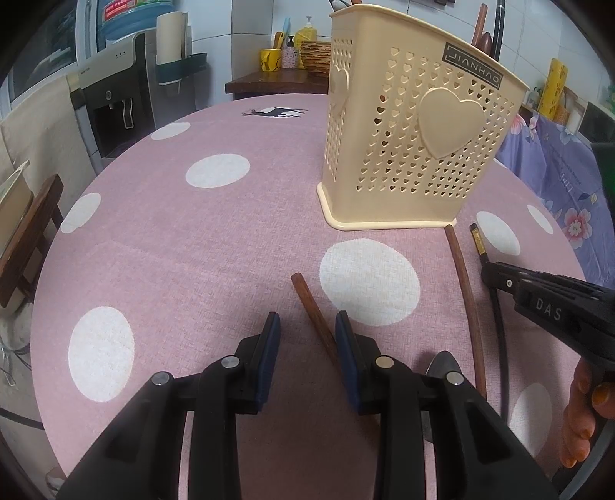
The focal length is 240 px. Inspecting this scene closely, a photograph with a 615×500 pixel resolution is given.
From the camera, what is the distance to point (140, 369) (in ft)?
0.332

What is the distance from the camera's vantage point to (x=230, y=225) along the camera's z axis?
174 millimetres

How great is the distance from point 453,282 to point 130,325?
0.762 feet

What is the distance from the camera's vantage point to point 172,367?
106mm

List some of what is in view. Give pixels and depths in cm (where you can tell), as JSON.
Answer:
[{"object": "pink dotted tablecloth", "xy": [191, 250], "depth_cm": 15.7}, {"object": "water dispenser", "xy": [112, 107]}, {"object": "dark wooden chair", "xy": [26, 246]}, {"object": "long brown chopstick", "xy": [465, 292], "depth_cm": 15.0}, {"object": "gold band", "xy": [478, 242]}, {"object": "cream heart-pattern utensil holder", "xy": [423, 126], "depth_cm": 11.2}]

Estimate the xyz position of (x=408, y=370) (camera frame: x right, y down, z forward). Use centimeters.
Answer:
(3.5, 3.9, 7.0)

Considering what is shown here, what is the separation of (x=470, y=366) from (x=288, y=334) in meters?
0.122

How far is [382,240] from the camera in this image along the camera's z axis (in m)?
0.177

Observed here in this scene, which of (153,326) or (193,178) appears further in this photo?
(193,178)

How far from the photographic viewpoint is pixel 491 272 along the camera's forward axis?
0.478 feet

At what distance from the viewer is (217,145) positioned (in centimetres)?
26.0

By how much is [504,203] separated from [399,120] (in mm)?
275

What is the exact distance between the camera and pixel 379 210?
0.171 metres

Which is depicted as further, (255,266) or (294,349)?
(255,266)

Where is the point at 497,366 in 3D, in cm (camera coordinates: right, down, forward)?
(13.4, 7.7, 11.3)

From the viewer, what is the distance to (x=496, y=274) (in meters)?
0.139

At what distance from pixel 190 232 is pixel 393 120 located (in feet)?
0.532

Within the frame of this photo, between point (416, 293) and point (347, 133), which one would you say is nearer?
point (347, 133)
